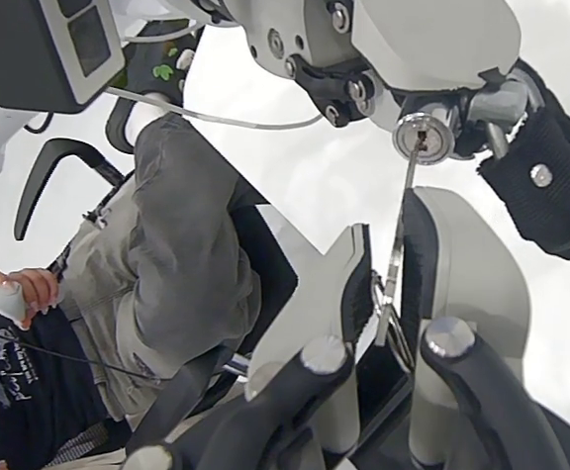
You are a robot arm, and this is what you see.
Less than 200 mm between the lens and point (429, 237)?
Yes
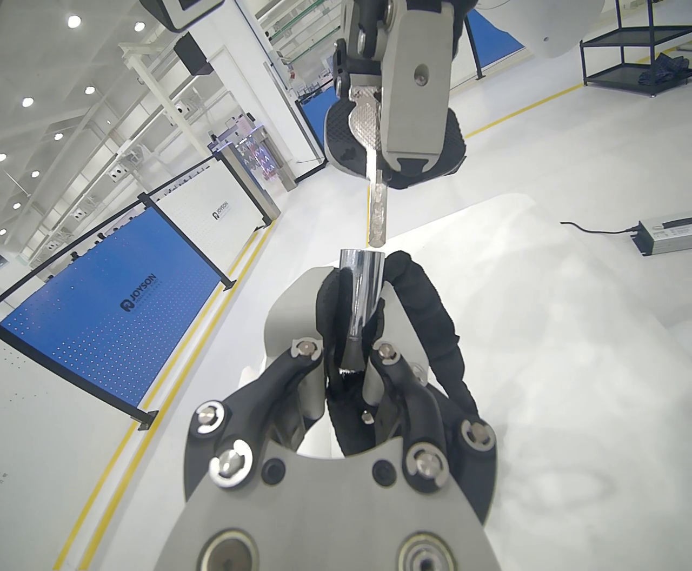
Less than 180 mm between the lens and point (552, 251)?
No
